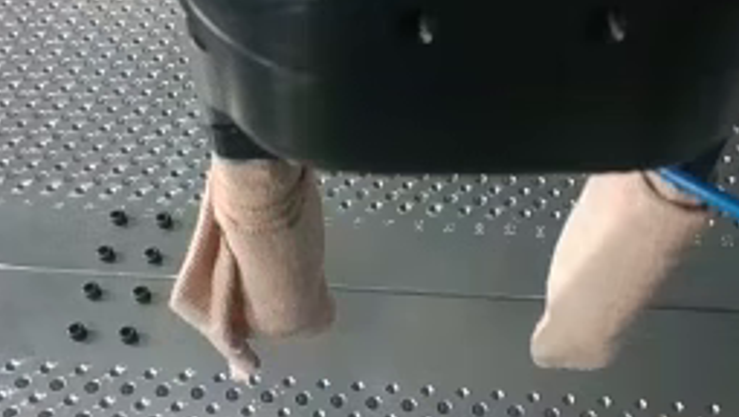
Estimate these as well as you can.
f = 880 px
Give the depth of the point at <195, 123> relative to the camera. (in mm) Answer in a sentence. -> Seen from the camera, the point at <195, 123> lies at a depth of 648 mm.
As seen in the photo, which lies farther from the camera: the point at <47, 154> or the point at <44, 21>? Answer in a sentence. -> Checking the point at <47, 154> against the point at <44, 21>, the farther from the camera turns out to be the point at <44, 21>.
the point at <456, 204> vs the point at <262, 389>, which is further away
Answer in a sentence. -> Comparing how far the point at <456, 204> and the point at <262, 389> are from the camera, the farther is the point at <456, 204>.
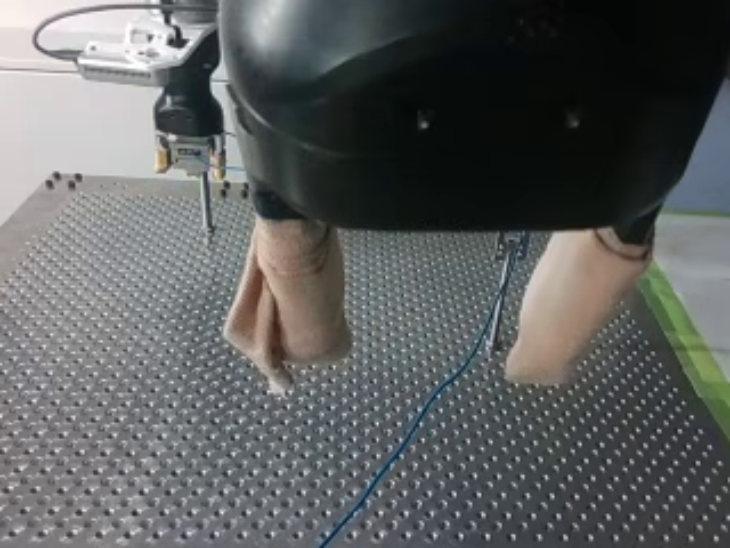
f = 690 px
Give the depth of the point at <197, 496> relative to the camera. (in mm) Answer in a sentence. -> Seen from the camera, the point at <197, 496> lies at a depth of 535 mm.
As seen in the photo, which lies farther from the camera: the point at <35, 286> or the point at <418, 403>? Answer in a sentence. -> Checking the point at <35, 286> against the point at <418, 403>, the farther from the camera turns out to be the point at <35, 286>.
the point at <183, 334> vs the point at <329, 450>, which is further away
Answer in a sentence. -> Comparing how far the point at <183, 334> and the point at <329, 450> are from the camera, the farther is the point at <183, 334>.
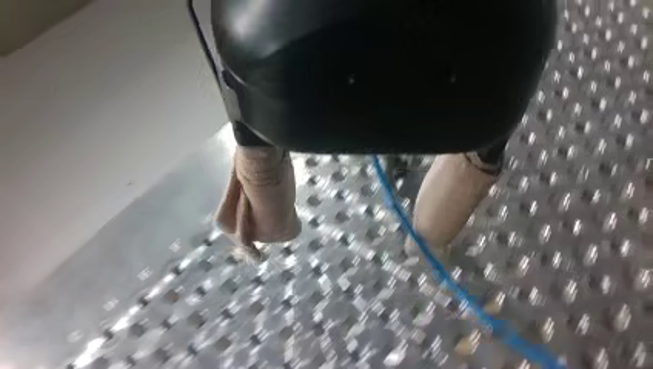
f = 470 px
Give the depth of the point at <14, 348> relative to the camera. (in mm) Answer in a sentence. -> Seen from the camera, the point at <14, 348> lies at a depth of 221 mm.
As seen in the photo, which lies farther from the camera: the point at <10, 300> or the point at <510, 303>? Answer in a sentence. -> Checking the point at <10, 300> against the point at <510, 303>, the farther from the camera turns out to be the point at <10, 300>.
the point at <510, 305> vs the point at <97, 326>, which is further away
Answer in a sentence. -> Comparing how far the point at <510, 305> and the point at <97, 326> are from the camera, the farther is the point at <97, 326>.
